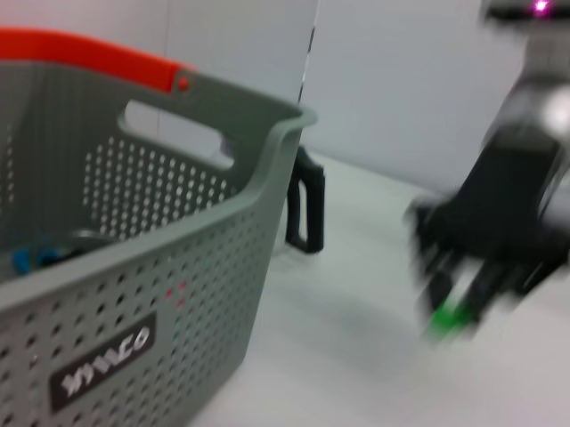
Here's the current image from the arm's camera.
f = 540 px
the black handle near (x=307, y=208) depth (inches): 20.6
which farther the surface at (x=356, y=384) or the grey-green perforated storage bin near (x=134, y=266): surface at (x=356, y=384)
far object the surface at (x=229, y=177) vs the surface at (x=138, y=34): surface at (x=138, y=34)
depth reading for the surface at (x=400, y=240) (inches): 25.9
the surface at (x=407, y=201) distance to camera (inches): 31.3
the surface at (x=12, y=105) distance to camera (inches): 16.5
sensor-to-surface at (x=287, y=327) distance (inches): 17.7
